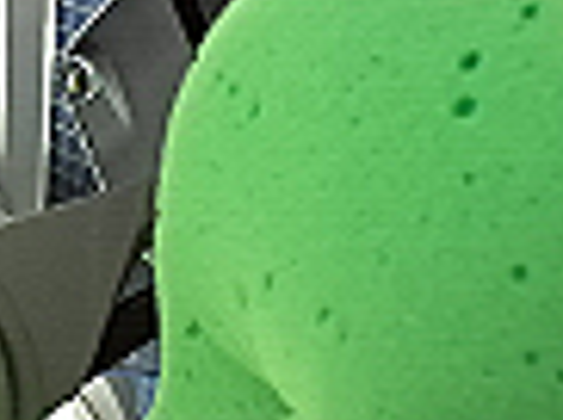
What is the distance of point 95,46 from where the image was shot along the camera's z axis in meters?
0.673

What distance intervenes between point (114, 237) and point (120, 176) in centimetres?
46.1

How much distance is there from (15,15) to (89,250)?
1.102 m

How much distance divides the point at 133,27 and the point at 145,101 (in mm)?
86

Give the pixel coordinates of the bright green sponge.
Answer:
[448, 231]

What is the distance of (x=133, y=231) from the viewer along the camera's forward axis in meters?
0.257

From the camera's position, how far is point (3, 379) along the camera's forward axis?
0.172 meters

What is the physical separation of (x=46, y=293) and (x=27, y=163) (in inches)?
45.11

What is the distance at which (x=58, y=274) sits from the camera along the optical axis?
22.7 centimetres

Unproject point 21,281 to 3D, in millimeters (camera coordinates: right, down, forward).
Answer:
(-104, 29, 217)

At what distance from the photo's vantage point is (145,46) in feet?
2.055

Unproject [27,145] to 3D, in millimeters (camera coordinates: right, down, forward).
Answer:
(-576, -148, 1235)

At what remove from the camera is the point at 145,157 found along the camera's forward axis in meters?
0.660

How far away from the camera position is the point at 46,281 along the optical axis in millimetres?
223

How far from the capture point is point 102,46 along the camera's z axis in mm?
668
